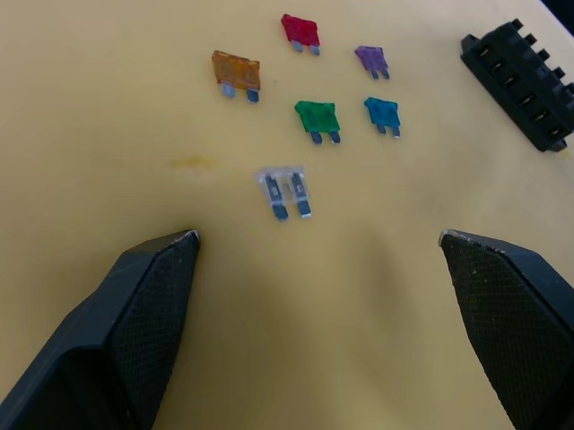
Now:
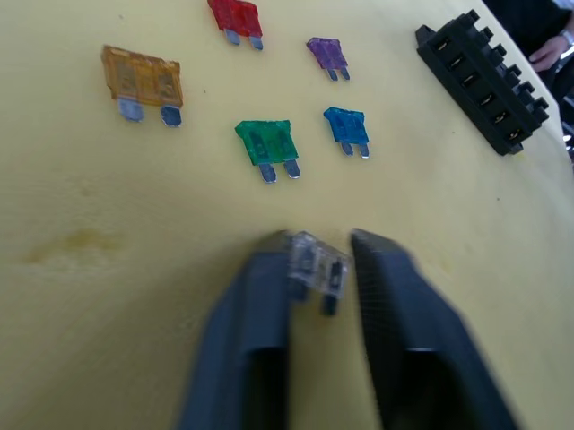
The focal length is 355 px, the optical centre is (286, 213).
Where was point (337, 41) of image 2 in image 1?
[381, 49]
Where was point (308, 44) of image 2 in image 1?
[355, 51]
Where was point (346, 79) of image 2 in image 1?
[386, 78]
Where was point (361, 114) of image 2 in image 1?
[395, 104]
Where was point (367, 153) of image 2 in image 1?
[398, 134]
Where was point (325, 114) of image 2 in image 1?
[365, 102]
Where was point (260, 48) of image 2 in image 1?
[317, 54]
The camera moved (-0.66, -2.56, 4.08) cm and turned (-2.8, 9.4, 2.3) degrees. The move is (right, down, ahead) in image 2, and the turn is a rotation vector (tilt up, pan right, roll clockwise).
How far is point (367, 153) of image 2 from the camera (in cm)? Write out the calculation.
Same point in image 1: (398, 134)
Lens distortion: small
Corrected for the turn = (398, 134) rotated by (2.8, -9.4, -2.3) degrees = (334, 116)
Disparity in y = 116 − 153 = -37 px
Pixels from centre = 116 − 213 = -97 px
Depth = (focal length × move down − pixels from centre × move ahead) ÷ disparity = (355 × (-2.56) − (-97) × 4.08) ÷ (-37) = (-908.8 − (-395.76)) ÷ (-37) = -513.04 ÷ (-37) = 13.9 cm
